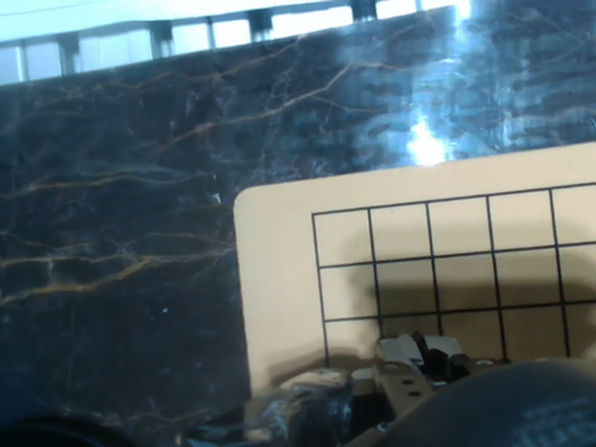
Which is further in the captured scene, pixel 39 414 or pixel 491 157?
pixel 39 414

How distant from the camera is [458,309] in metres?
0.224

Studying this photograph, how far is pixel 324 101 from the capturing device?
0.774 ft

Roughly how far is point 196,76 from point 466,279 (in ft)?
0.469

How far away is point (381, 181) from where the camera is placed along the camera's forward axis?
9.07 inches

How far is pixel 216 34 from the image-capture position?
0.806 ft

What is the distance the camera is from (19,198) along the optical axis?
26.2 cm

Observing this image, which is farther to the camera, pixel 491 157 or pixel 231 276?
pixel 231 276

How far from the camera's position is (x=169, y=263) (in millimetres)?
248

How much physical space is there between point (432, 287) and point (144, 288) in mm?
124

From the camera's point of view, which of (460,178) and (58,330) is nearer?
(460,178)

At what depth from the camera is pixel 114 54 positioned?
0.255 metres

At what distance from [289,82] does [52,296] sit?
14.3cm

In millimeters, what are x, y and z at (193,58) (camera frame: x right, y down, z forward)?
(-45, -71, 248)

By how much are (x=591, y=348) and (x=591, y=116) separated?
0.090m

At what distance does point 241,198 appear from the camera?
0.242 m

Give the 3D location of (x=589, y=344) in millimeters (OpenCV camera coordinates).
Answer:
(113, 47, 214)

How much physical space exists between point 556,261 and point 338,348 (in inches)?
3.69

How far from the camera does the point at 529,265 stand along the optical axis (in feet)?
0.717

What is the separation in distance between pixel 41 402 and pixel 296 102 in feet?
0.578

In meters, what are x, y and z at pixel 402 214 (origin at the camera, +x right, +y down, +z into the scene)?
(0.043, -0.004, 0.228)
